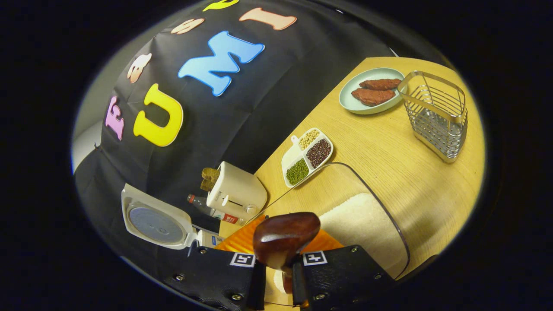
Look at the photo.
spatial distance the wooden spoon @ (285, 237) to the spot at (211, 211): 39.6 cm.
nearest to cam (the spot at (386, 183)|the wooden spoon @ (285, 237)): The wooden spoon @ (285, 237).
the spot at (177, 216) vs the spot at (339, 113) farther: The spot at (339, 113).
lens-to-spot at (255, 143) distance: 60.7 cm.
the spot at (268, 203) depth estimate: 38.0 cm.
